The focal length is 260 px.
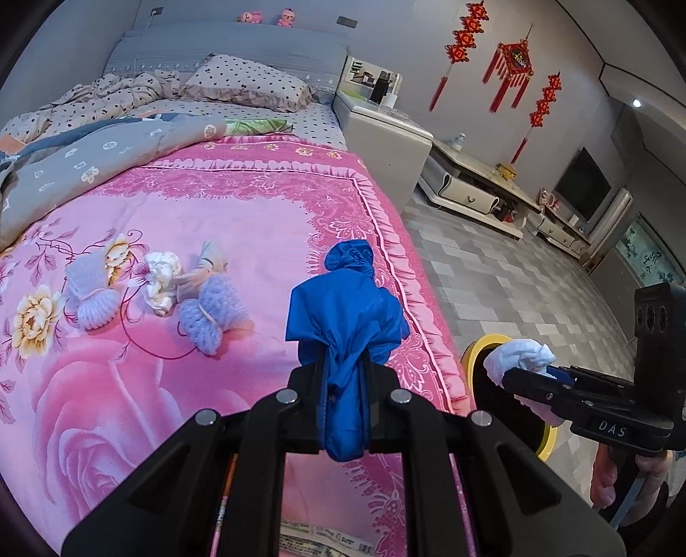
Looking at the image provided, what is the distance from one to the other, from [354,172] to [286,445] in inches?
24.49

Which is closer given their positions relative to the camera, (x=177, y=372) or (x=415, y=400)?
(x=415, y=400)

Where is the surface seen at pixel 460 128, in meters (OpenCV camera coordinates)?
(1.150, -1.488, 2.124)

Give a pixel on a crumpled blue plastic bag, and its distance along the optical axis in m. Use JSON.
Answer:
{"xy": [343, 317], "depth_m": 0.113}

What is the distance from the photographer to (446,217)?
6.469 feet

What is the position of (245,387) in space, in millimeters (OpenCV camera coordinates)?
(-89, 98, 210)

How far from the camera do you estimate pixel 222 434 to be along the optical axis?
6.3 centimetres

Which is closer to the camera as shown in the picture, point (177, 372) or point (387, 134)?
point (177, 372)

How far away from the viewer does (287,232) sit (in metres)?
0.387

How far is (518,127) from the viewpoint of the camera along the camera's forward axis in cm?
207.5

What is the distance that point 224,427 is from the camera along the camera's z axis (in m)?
0.067

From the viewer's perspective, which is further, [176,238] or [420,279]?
[420,279]

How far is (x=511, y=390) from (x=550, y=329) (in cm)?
188.8

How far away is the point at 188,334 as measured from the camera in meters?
0.211

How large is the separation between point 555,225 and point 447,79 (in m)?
2.543

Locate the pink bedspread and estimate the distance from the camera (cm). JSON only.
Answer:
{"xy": [257, 223], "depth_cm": 38.6}

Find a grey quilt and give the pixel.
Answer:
[86, 167]

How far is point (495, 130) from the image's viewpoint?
6.980ft

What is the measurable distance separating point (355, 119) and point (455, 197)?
1249mm

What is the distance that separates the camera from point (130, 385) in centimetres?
16.7
